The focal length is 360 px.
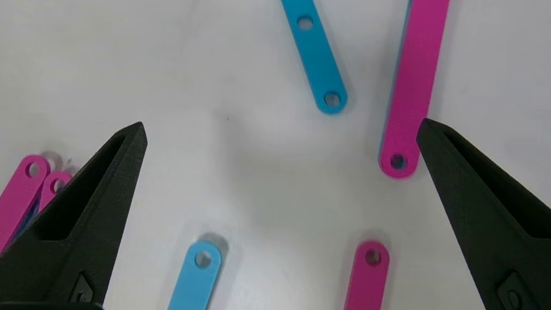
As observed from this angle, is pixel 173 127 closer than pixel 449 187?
No

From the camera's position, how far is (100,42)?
0.227 m

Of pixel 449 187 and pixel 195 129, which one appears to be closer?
pixel 449 187

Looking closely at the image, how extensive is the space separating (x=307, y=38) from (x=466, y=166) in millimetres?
138

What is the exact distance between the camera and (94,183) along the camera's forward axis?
0.312 ft

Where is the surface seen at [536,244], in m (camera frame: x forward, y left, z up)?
(0.078, -0.055, -0.019)

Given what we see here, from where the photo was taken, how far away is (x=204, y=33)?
224mm

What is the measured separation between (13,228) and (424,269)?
0.238 meters

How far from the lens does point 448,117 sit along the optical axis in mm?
211

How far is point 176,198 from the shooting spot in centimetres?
21.1

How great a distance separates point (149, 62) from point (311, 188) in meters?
0.130

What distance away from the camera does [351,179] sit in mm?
208

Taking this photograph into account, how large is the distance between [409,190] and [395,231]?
2.5 cm

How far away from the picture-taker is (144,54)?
0.224 m

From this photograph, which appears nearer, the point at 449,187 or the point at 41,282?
the point at 41,282

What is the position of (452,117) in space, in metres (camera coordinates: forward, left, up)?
(0.210, -0.102, 0.022)

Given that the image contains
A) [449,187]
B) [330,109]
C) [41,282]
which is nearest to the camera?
[41,282]

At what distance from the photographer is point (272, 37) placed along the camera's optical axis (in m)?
0.222

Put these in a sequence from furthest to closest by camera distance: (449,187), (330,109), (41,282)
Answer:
1. (330,109)
2. (449,187)
3. (41,282)

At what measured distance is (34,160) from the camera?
0.206 m

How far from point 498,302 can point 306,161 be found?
131mm

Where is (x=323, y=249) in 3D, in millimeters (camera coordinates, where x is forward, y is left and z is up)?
(204, -27, -54)

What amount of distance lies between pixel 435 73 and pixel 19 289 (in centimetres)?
22.0
